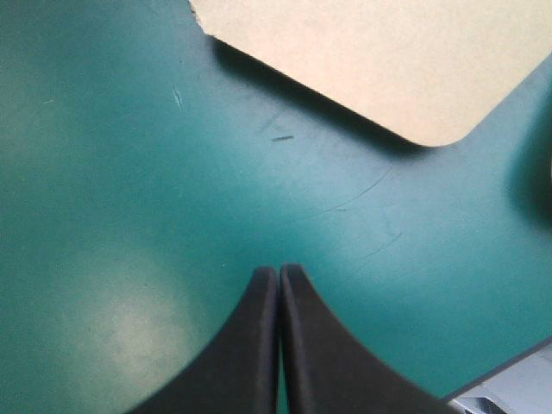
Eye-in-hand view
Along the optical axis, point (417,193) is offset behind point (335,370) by 11.5cm.
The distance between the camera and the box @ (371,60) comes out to 18.5cm.
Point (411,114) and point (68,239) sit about 15.7cm from each other.
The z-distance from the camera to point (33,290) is 18.6cm.
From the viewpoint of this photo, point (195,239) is 18.5cm away.
